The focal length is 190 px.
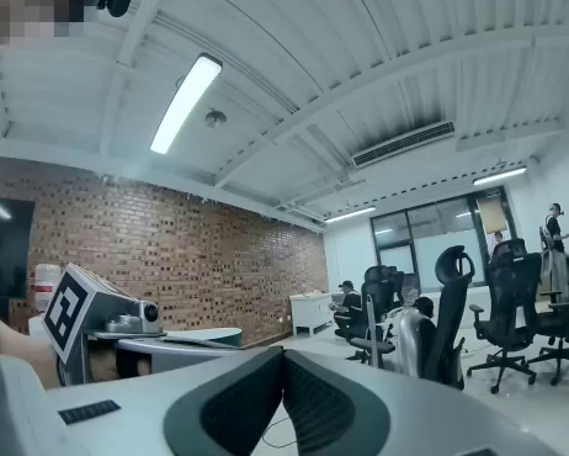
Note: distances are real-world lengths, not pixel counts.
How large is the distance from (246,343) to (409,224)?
4.315 m

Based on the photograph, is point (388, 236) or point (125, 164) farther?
point (388, 236)

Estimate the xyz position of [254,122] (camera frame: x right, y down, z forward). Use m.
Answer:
(-0.335, -1.205, 2.012)

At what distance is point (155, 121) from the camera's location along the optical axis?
1643 millimetres

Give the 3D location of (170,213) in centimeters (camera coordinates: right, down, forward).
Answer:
(-144.3, -21.4, 216.8)

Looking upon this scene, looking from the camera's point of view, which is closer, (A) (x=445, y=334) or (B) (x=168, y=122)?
(A) (x=445, y=334)

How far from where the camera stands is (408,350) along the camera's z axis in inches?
27.17

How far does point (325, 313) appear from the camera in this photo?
3.561 m

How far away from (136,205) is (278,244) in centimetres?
247.0

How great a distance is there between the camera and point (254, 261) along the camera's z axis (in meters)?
3.017

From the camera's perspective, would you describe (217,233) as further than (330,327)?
No

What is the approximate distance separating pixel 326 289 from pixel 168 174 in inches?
169.02

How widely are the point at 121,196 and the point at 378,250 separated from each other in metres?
5.007

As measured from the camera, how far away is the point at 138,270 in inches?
67.12

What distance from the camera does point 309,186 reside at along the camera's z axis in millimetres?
3207

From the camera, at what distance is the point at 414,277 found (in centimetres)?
366.9

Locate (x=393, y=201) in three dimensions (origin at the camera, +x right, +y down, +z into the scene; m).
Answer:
(2.571, -0.685, 4.090)

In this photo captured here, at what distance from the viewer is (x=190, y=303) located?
2.044 meters

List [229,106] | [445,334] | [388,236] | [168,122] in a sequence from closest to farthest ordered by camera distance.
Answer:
[445,334]
[168,122]
[229,106]
[388,236]

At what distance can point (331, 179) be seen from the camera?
2.933 m

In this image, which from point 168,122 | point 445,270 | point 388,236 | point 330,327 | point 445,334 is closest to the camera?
point 445,334

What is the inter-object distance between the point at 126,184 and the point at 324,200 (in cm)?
354.4

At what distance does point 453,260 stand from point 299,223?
362.3cm
